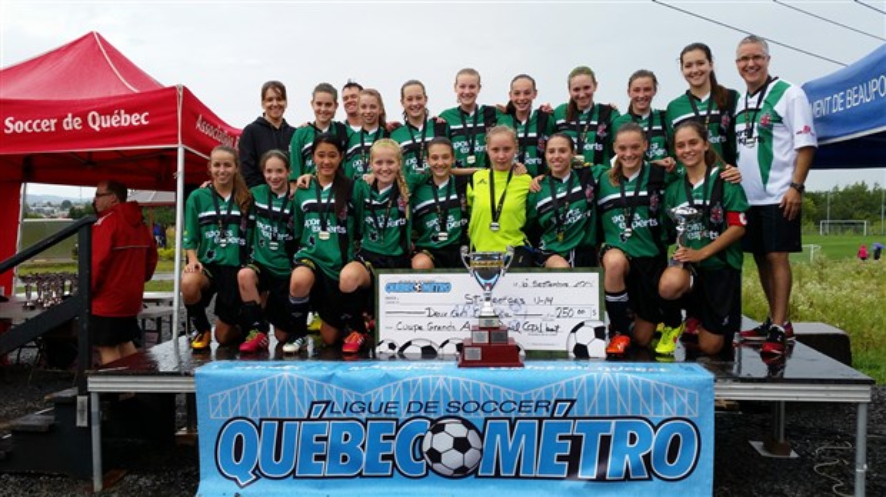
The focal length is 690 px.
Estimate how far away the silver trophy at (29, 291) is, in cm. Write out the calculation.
Opposite edges: (28, 274), (31, 309)
Real size ≈ 37.4 cm
Apparent size = √((31 − 28)² + (309 − 274)²) = 35 px
Distance from the camera = focal length × real size ÷ apparent size = 690 × 37.4 ÷ 35 = 737.3 cm
